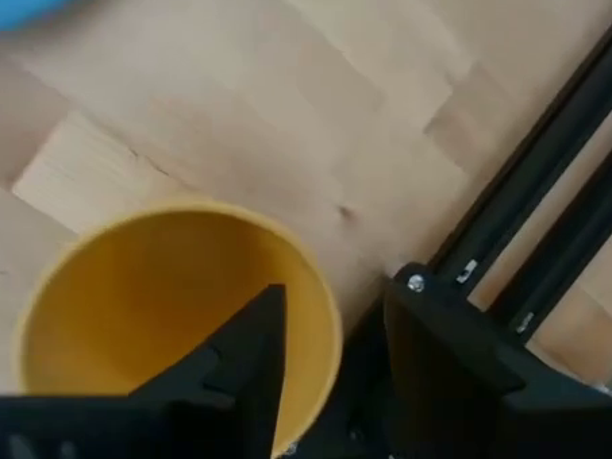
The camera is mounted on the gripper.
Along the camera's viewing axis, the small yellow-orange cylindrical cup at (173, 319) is 8.2 in out.
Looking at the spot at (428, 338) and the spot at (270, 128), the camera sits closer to the spot at (428, 338).
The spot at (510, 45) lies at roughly 8.8 in from the camera.
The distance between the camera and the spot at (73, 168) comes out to 7.3 in.
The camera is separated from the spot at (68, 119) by 7.2 in.
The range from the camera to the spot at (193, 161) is 7.8 in.
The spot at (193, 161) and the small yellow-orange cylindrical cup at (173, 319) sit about 3.0 in from each other.
